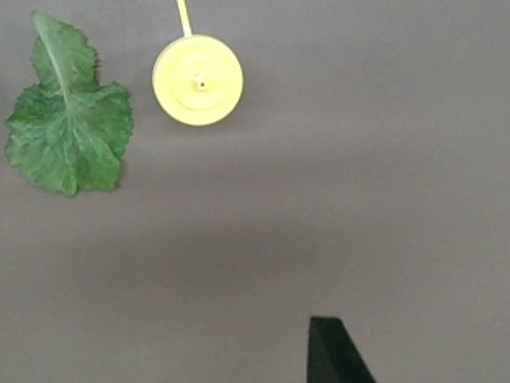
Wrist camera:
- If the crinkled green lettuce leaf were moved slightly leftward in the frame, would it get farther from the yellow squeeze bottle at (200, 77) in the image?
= yes
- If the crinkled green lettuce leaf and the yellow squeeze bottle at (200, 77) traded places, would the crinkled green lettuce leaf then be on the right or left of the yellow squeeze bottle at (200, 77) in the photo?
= right
